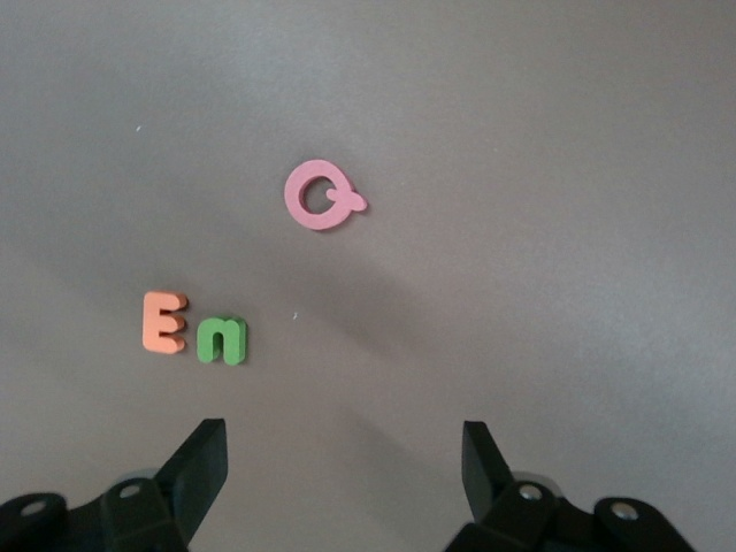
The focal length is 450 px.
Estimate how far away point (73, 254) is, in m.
0.24
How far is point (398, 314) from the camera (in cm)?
22.2
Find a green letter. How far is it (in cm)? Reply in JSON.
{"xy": [219, 334], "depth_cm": 22.9}
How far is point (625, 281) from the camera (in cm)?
20.5
